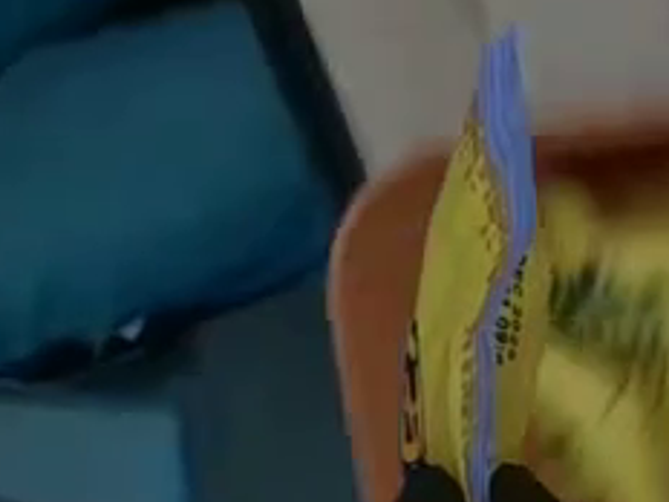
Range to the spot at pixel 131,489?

Depth: 695 millimeters.

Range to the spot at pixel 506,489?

Depth: 93 millimeters.

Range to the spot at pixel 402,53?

Depth: 287 millimeters.

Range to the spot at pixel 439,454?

Depth: 101 millimeters.

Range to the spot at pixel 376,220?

Depth: 212 millimeters.

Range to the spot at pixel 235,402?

Depth: 1295 millimeters.

